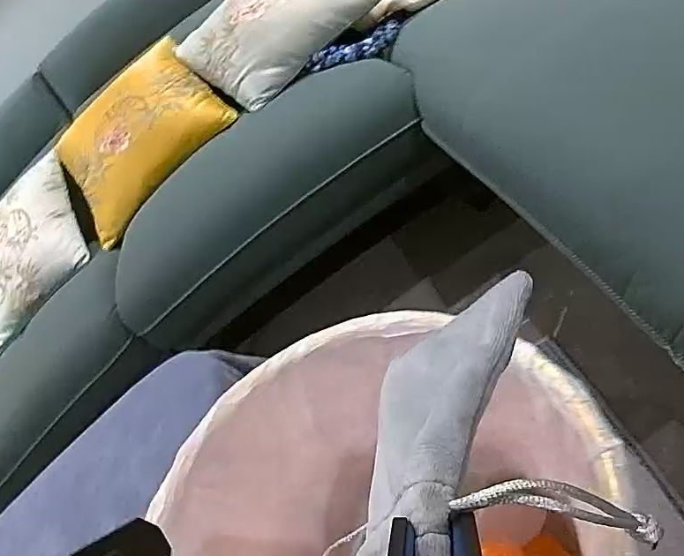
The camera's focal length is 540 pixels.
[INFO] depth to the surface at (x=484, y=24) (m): 0.893
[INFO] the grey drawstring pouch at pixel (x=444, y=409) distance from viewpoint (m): 0.132
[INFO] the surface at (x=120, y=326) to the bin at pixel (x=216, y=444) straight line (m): 0.832
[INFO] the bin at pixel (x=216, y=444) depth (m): 0.311
